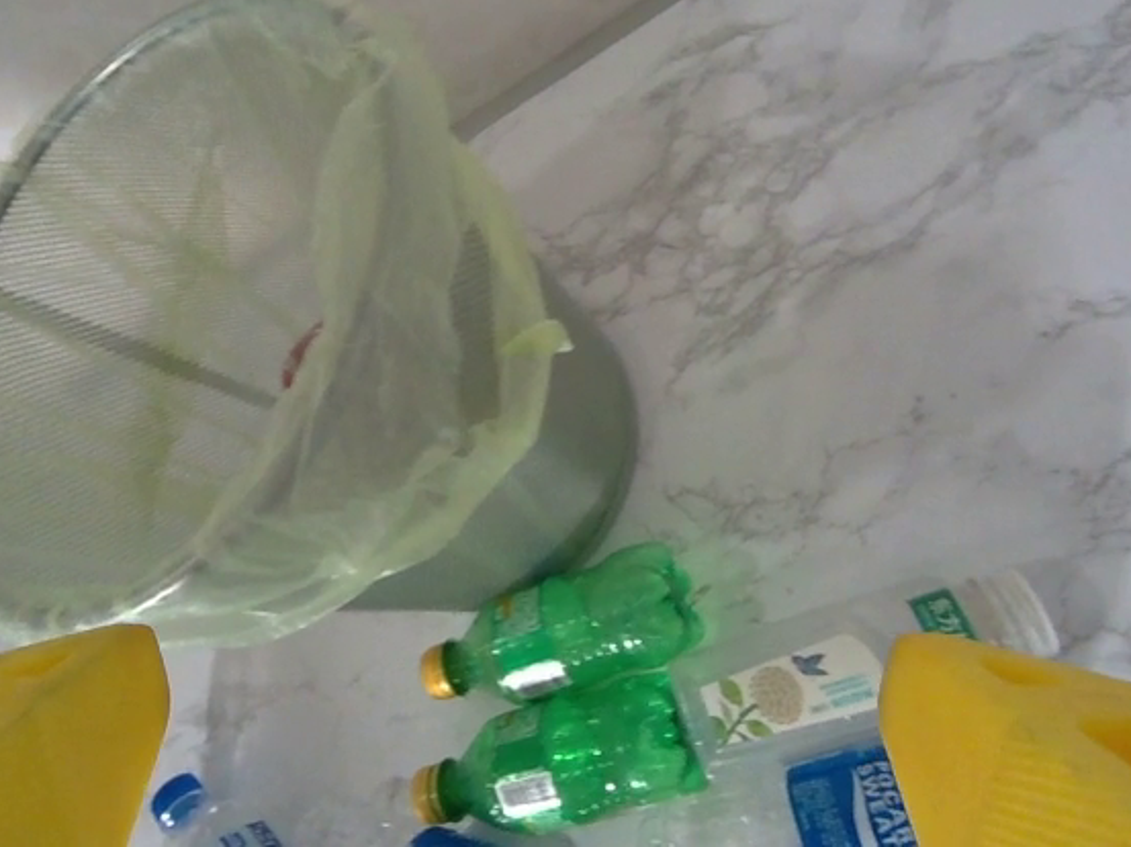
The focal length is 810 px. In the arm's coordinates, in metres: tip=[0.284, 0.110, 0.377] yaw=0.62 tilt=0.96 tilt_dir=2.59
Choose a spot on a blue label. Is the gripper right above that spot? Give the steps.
Blue label: pixel (843, 794)
Going straight down, the gripper lands at: (895, 712)
Offset right in the picture: about -0.018 m
Offset up in the picture: about -0.032 m
Picture right, in the arm's axes = (cos(yaw), sin(yaw)) = (cos(0.62), sin(0.62)) = (0.814, 0.581)
Picture up, in the arm's axes = (-sin(yaw), cos(yaw)) = (-0.581, 0.814)
Move = offset right * picture right + offset up * picture up = -0.018 * (0.814, 0.581) + (-0.032) * (-0.581, 0.814) = (0.004, -0.037) m
New position = tip + move = (0.284, 0.110) + (0.004, -0.037) = (0.288, 0.073) m
Distance to move = sqrt(0.004^2 + (-0.037)^2) = 0.037 m
Lined up (within 0.02 m)? 0.037 >= 0.02, so no
